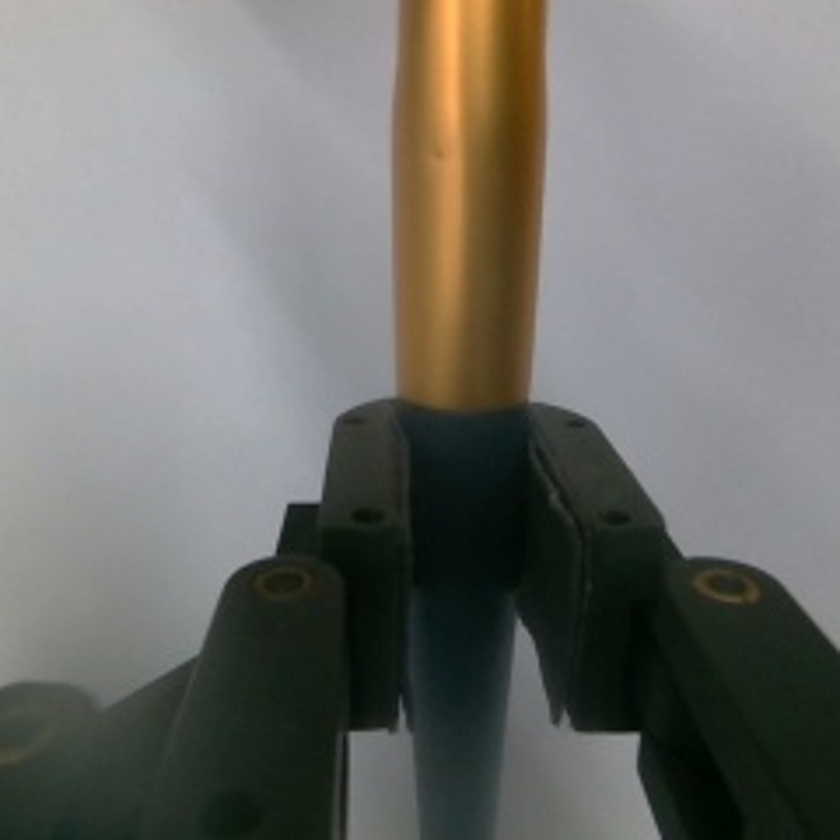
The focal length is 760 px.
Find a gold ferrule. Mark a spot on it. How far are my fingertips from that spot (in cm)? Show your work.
Where the fingertips would meet: at (450, 463), depth ~ 11.2 cm
Gold ferrule: at (470, 50), depth ~ 6.7 cm
Forward = object depth - fingertip depth = 6.7 - 11.2 = -4.5 cm
Right of the fingertips ~ -0.2 cm
Down from the fingertips ~ -3.9 cm
Total distance = sqrt(forward**2 + right**2 + down**2) = sqrt((-4.5)**2 + (-0.2)**2 + (-3.9)**2) = 6.0 cm
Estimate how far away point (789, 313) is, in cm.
17.2
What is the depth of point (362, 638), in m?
0.07
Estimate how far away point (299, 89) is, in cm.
18.7
